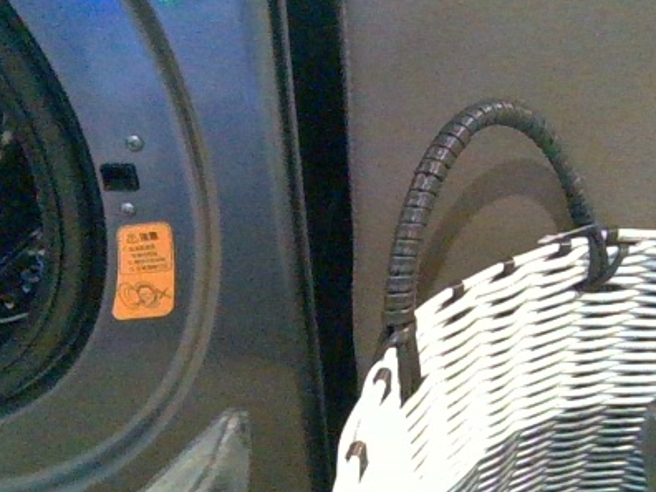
(1) Could you tell me how far apart the woven basket at pixel <638, 350> and the point at <312, 448> really are? No need to be exact. Tell me briefly.
Solution: roughly 21cm
(2) Is the camera more than 10cm away from the dark handle at pixel <423, 192>? (yes/no)
Solution: Yes.
(3) between the point at <519, 376> and the point at <267, 12> which is further from camera
Tell me briefly.
Solution: Probably the point at <519, 376>.
